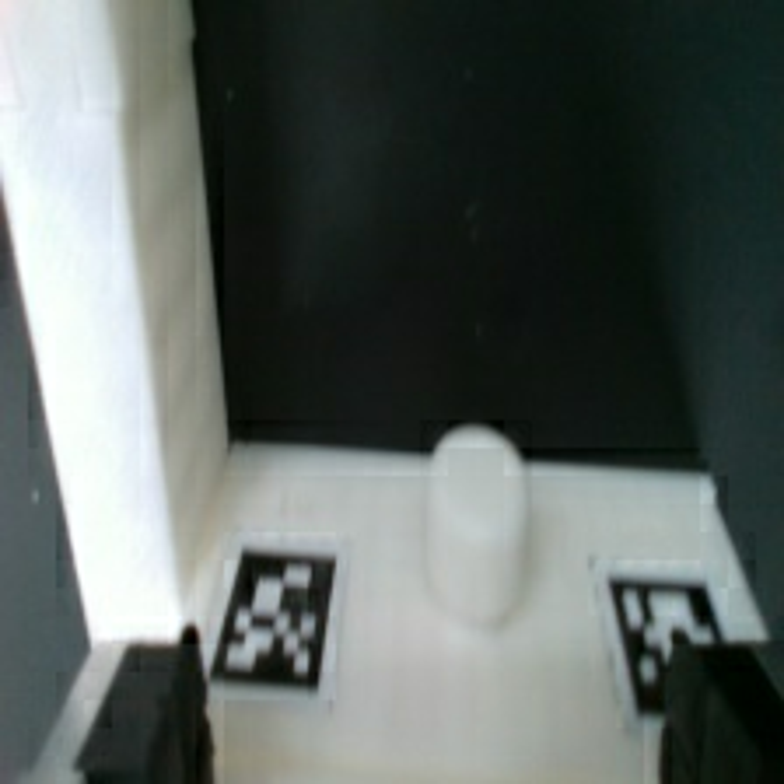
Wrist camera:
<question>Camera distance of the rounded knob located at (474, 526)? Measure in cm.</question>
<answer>10.1 centimeters</answer>
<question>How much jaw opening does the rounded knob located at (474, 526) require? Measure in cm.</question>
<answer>1.8 centimeters</answer>
